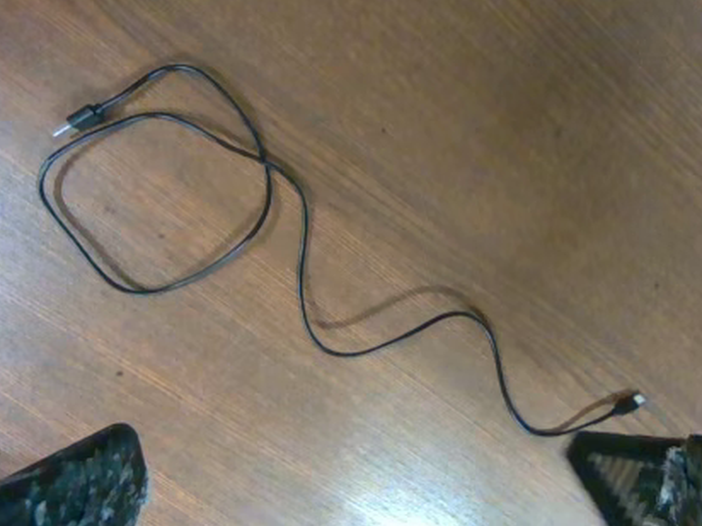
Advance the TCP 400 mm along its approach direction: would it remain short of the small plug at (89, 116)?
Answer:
No
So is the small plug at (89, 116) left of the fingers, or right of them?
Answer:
left
